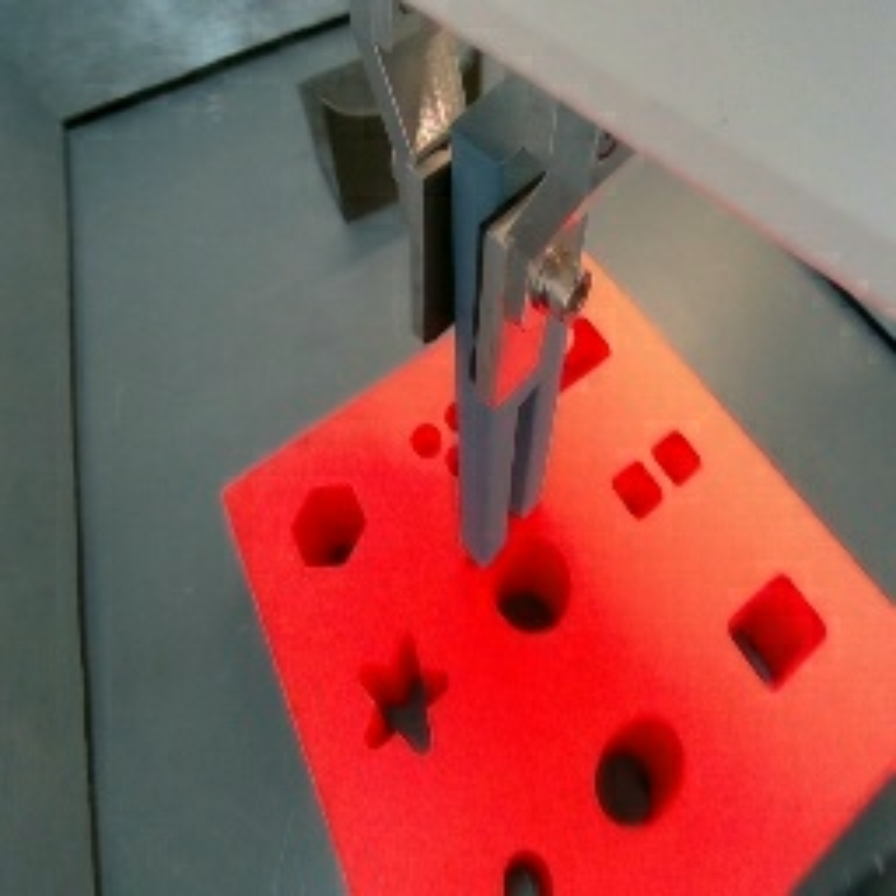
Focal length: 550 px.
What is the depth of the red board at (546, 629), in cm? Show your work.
Actual size ≈ 23.9 cm
Edges: (291, 716), (828, 534)
Size in pixels = sqrt((828 - 291)^2 + (716 - 534)^2) = 567 px
Distance = focal length * actual size / size in pixels = 550 * 23.9 / 567 = 23.2 cm
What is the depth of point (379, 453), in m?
0.274
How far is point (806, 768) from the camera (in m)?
0.202
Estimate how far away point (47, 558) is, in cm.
29.8
